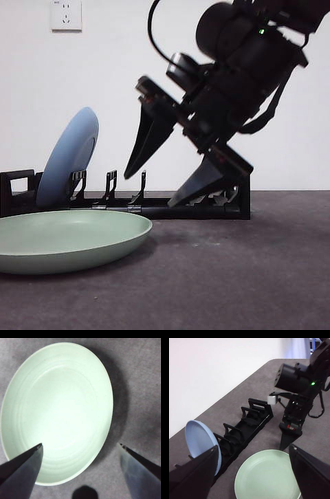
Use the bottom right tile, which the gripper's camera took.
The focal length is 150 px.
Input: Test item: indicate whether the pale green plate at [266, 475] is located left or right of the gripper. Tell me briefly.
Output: The pale green plate at [266, 475]? right.
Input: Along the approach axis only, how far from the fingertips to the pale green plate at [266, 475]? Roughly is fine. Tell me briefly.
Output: Estimated 26 cm.
